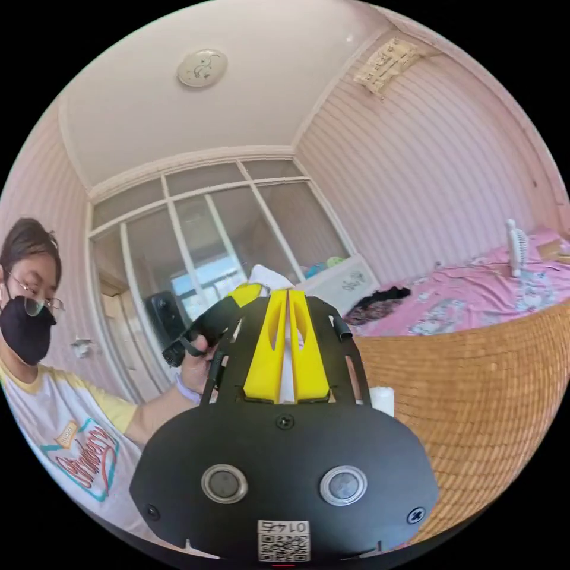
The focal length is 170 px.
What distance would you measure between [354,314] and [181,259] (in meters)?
1.631

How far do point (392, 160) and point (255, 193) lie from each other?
5.063ft

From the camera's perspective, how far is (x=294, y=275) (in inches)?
65.62

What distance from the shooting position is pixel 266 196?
5.953ft

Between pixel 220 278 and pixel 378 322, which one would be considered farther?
pixel 220 278

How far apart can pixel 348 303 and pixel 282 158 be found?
2.295m

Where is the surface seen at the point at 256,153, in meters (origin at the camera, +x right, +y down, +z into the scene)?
(-0.410, -1.933, 1.869)

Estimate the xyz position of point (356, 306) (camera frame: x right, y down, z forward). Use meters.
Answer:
(0.662, 0.147, 1.472)

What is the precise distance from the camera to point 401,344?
70.3cm

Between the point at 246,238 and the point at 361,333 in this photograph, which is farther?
the point at 246,238

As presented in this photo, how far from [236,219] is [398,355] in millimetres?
1781

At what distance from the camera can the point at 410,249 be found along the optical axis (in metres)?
1.399

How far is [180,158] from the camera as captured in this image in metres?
1.422

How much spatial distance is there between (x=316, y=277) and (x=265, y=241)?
65.1 centimetres

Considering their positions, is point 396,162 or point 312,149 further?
point 312,149

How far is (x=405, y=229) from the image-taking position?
136.2 cm

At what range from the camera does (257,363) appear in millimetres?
67

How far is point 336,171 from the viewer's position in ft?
5.569

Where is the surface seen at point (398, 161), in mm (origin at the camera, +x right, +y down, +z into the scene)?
(1073, -1225, 1078)

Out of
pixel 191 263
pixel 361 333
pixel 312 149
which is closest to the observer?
pixel 361 333

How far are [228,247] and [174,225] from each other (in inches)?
24.19

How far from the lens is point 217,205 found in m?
1.574

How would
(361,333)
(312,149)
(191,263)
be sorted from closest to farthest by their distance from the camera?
(361,333)
(191,263)
(312,149)
